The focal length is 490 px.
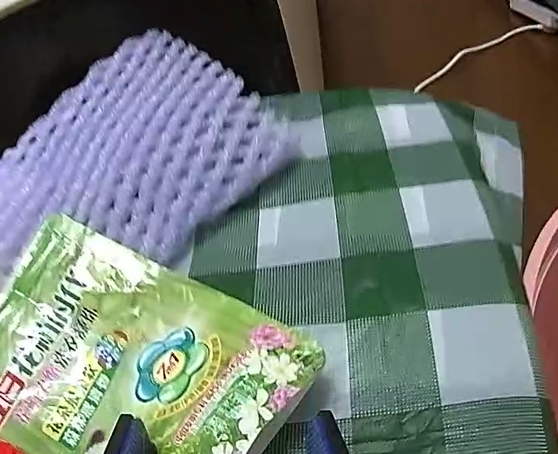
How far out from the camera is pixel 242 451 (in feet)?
0.354

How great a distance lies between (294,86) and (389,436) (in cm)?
19.3

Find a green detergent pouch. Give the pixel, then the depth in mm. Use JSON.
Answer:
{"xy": [130, 368], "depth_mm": 140}

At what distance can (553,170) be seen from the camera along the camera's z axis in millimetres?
622

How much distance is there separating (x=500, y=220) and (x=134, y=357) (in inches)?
5.59

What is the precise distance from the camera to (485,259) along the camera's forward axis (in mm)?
159

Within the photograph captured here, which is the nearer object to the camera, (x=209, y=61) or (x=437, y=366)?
(x=437, y=366)

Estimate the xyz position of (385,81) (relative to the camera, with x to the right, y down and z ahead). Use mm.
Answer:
(197, -271, 852)

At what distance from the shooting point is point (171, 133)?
199 mm

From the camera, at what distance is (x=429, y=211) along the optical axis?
18.0 cm

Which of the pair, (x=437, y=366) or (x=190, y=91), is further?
(x=190, y=91)

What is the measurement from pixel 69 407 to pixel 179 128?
12.1cm

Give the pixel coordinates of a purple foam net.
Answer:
[138, 140]

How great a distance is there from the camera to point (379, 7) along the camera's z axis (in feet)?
3.689

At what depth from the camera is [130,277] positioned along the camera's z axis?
0.156m

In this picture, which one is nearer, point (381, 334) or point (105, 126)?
point (381, 334)

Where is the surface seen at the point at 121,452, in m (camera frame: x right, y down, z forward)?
(-0.033, 0.048, 0.091)

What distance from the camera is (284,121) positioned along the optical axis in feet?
0.789

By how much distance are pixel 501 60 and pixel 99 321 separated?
0.938m
